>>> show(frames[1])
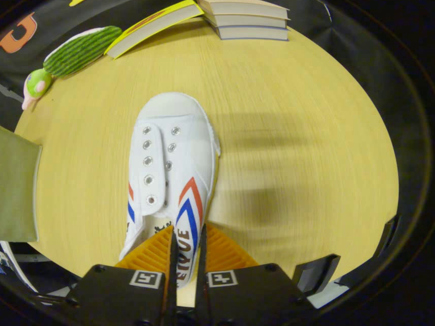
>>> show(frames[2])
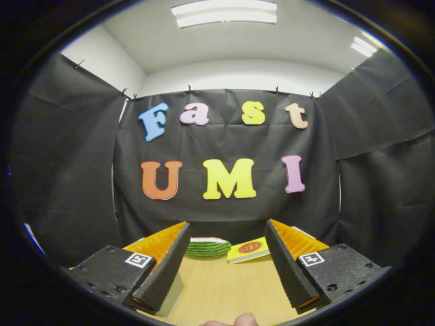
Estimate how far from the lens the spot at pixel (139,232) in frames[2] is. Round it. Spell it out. Ninety-four centimetres.
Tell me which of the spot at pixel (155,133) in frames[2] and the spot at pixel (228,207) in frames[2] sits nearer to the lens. The spot at pixel (228,207) in frames[2].
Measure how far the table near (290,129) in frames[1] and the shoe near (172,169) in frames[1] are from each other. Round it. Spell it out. Fifteen centimetres.
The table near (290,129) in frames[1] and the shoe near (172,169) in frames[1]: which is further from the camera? The table.
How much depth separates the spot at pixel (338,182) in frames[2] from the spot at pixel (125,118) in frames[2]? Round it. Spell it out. Thirty-two centimetres.
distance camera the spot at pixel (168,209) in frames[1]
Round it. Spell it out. Thirteen centimetres.
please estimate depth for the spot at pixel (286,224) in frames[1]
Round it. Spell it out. Fifteen centimetres.
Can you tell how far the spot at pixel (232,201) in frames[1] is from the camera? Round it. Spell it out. Seventeen centimetres.
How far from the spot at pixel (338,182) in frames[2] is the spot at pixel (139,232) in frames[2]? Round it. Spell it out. One hundred sixty-seven centimetres.
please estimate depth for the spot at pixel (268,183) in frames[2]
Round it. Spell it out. Ninety-nine centimetres.
